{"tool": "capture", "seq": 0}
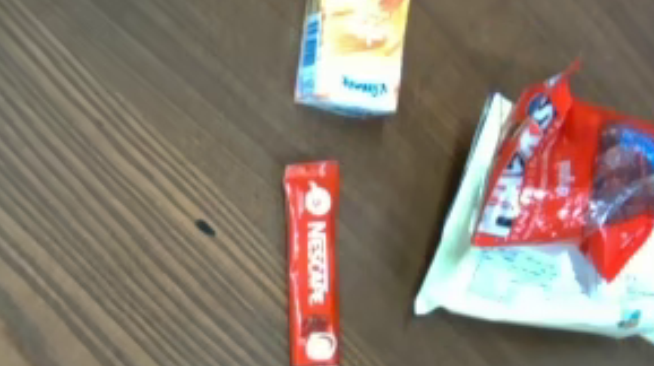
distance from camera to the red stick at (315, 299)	42.0 centimetres.
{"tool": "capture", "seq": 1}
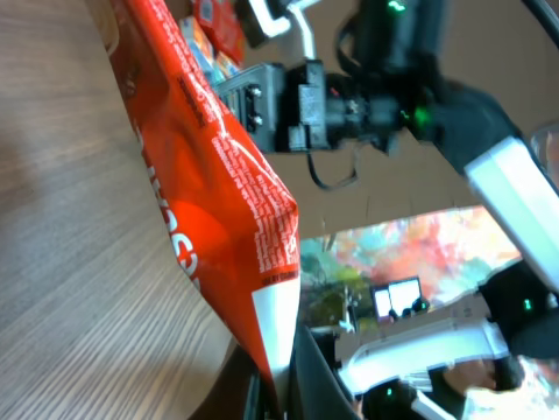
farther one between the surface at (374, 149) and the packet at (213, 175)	The surface at (374, 149).
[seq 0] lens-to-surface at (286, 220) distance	42.2 centimetres.
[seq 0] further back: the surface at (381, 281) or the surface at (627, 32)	The surface at (627, 32).
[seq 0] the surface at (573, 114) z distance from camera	43.8 centimetres.
